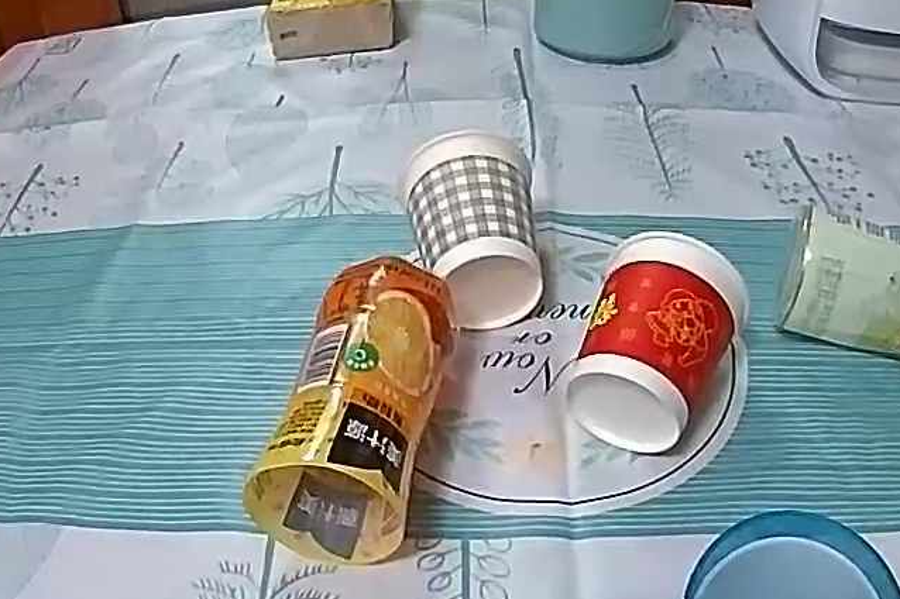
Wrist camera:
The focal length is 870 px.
If the arm must stay on the far side of the red paper cup located at (651, 338) from the grey checked paper cup located at (471, 223), which side of the red paper cup located at (651, 338) should it be on, left or right?
Answer:
Right
Someone sees this photo directly on a screen. Which half, right or left, should they look at to find the red paper cup located at (651, 338)?
Answer:
Right
Relative to the pale green cup located at (888, 292), is the camera's pointing error a leftward one?
Answer:
Yes
Explaining to a person looking back at the camera: is the orange-label cup located at (353, 406) on their right or left relative to the pale green cup located at (888, 292)?
Answer:
Right
